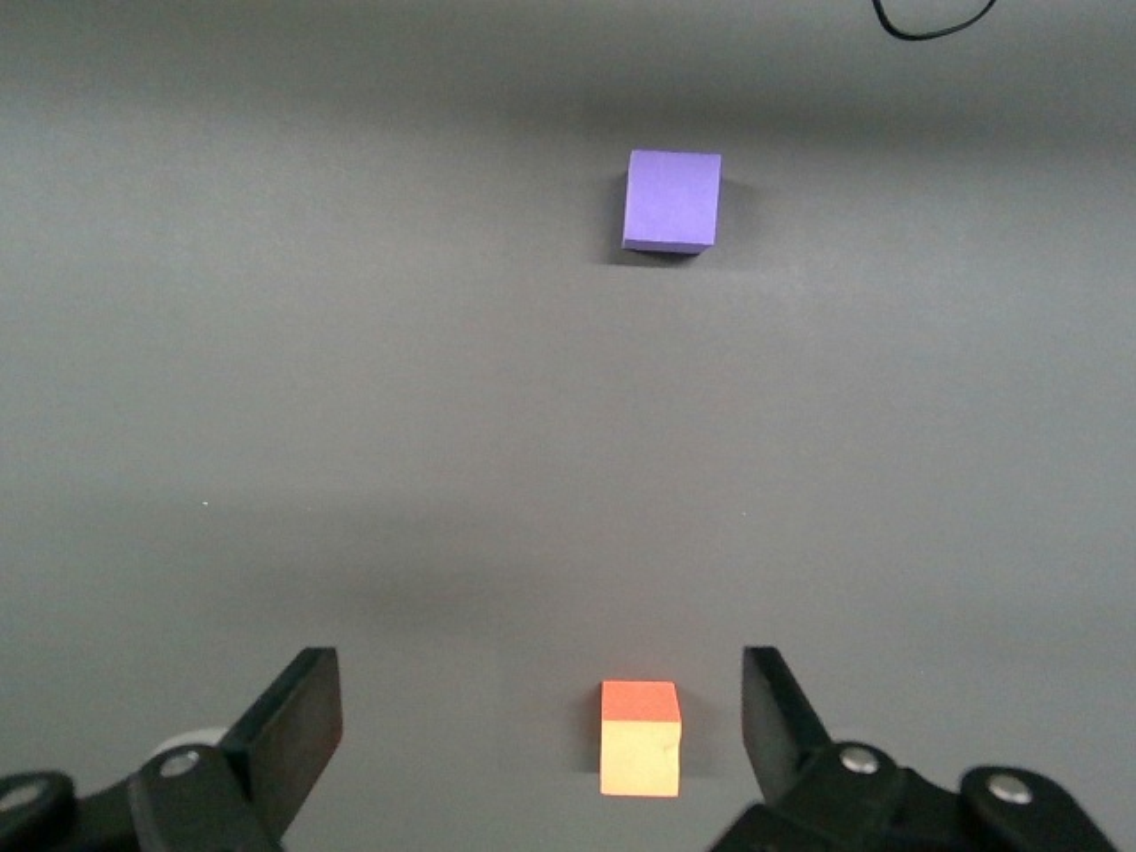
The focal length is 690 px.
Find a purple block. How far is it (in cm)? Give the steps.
Position in the image: (671, 187)
Endpoints: (668, 250), (675, 153)
Size in the image = sqrt((675 - 668)^2 + (250 - 153)^2) = 97 px
True size: about 6.4 cm
Distance from the camera = focal length * true size / size in the image = 690 * 6.4 / 97 = 45.5 cm
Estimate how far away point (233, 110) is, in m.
0.529
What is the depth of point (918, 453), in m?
0.541
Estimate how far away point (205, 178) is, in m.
0.537
